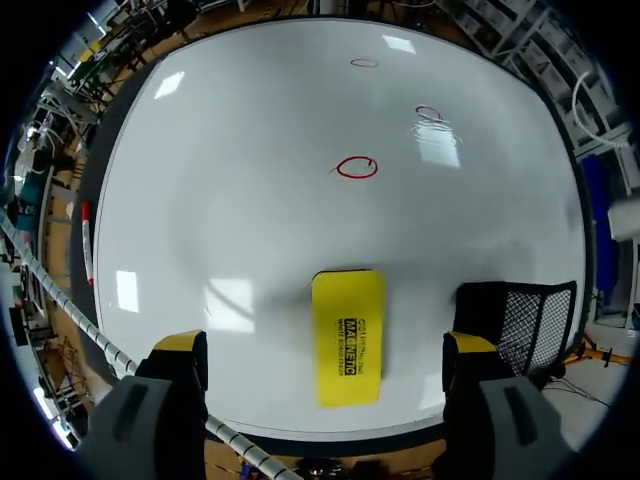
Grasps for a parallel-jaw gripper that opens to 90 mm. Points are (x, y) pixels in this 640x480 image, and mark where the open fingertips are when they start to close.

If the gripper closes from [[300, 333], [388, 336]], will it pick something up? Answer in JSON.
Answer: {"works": true}

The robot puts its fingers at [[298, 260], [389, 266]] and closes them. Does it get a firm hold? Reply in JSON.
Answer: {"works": false, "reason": "slips"}

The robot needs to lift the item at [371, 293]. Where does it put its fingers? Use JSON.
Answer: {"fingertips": [[302, 339], [389, 333]]}

